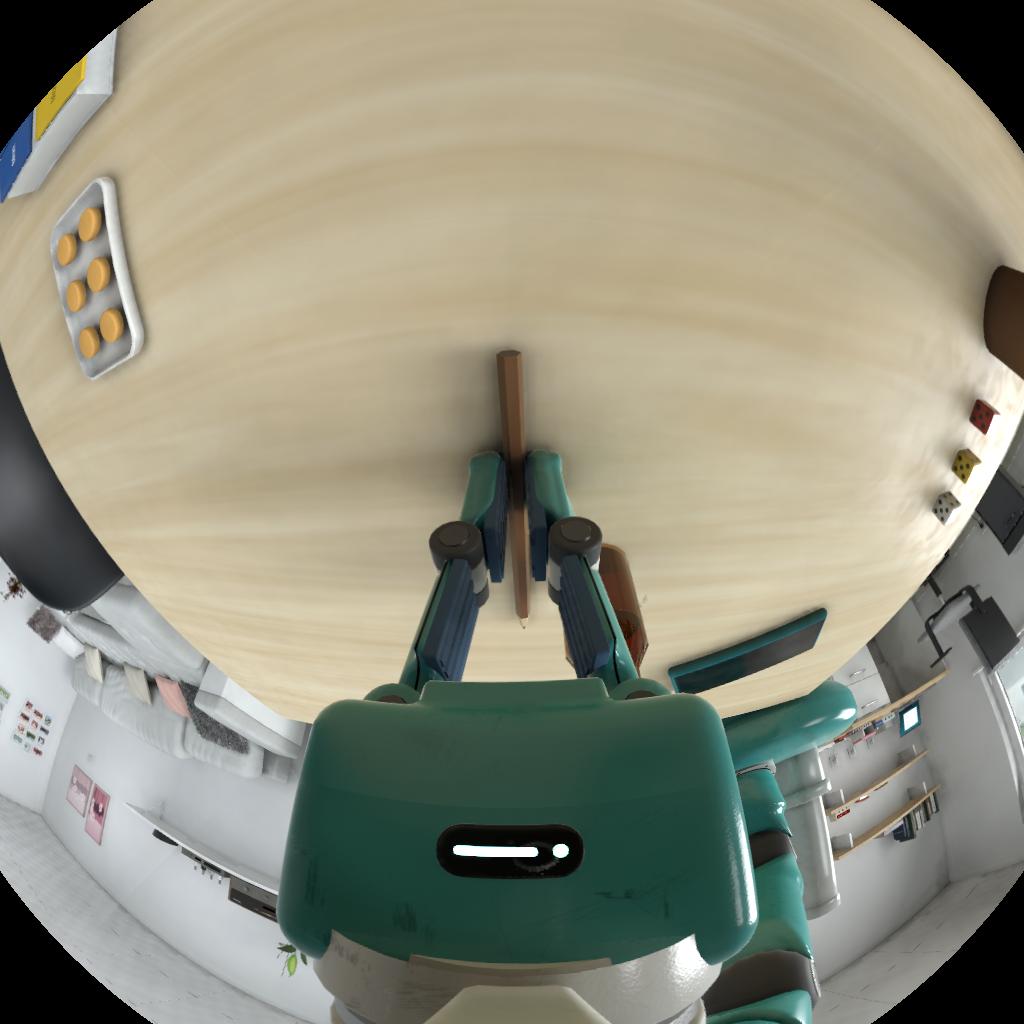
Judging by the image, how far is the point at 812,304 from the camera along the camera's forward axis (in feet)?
0.304

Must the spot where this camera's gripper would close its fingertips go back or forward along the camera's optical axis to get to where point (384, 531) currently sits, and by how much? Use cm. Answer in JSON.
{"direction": "forward", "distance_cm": 3.3}

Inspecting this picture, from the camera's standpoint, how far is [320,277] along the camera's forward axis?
0.094 m

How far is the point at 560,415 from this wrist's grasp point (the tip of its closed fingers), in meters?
0.034

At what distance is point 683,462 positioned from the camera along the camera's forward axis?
5.61 inches

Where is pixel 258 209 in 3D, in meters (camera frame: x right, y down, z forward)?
(-0.083, -0.099, 0.074)

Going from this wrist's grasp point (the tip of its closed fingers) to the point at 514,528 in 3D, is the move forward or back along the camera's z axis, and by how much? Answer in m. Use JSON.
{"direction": "forward", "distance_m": 0.020}

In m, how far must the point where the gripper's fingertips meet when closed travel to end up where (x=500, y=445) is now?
0.021

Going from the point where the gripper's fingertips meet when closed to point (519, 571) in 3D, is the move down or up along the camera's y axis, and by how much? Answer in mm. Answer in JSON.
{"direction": "down", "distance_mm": 32}

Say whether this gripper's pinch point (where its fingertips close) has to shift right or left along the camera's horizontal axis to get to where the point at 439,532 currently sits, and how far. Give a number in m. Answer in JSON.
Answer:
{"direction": "left", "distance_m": 0.022}

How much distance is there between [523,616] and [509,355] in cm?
14.0

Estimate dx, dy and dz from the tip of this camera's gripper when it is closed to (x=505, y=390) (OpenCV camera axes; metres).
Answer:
(-0.004, -0.034, -0.020)

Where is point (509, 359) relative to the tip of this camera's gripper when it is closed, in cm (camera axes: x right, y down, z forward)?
(-0.2, -4.2, -2.7)

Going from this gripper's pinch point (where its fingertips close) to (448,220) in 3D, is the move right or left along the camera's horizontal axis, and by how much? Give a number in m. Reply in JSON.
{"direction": "left", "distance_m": 0.020}

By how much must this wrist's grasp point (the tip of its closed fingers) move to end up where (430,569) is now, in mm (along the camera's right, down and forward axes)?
(-43, 34, 50)

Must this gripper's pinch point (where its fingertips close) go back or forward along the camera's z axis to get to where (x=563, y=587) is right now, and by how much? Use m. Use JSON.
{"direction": "back", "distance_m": 0.039}

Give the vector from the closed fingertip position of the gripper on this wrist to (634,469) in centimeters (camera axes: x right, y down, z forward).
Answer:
(4.8, -1.3, 0.9)

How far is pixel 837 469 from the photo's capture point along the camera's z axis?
0.141 meters
